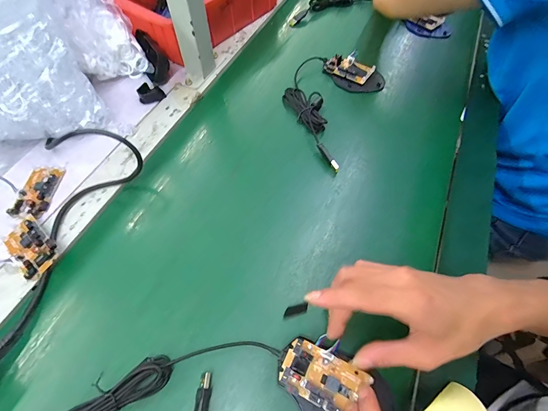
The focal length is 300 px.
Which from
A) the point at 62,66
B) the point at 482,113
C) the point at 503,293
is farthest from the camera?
the point at 482,113

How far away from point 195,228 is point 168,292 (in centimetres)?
9.7

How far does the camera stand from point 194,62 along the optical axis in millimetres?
489

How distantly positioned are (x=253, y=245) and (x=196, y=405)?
0.229 meters

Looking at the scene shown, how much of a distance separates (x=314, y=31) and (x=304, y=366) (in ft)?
2.028

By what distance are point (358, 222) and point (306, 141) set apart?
14.6 centimetres

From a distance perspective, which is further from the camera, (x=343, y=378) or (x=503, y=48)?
(x=503, y=48)

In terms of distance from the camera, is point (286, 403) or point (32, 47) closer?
point (286, 403)

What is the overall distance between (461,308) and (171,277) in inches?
13.84

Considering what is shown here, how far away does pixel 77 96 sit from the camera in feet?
1.328

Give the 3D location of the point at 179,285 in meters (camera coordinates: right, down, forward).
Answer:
(-0.135, 0.115, 0.429)

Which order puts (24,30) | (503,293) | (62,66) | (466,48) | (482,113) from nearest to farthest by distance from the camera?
(503,293) < (24,30) < (62,66) < (482,113) < (466,48)

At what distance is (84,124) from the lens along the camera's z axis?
16.71 inches

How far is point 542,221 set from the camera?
1.580 ft

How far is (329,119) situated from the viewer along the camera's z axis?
458 millimetres

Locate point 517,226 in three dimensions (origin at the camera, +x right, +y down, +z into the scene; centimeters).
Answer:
(40.5, 3.5, 49.7)

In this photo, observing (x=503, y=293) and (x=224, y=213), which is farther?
(x=224, y=213)

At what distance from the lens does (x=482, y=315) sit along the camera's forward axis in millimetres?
244

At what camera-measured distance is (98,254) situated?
14.97 inches

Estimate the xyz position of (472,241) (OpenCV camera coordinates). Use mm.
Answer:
(255, 46, 383)

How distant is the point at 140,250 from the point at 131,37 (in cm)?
35.9

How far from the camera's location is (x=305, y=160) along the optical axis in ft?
1.450

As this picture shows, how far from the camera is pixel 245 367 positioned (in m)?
0.289
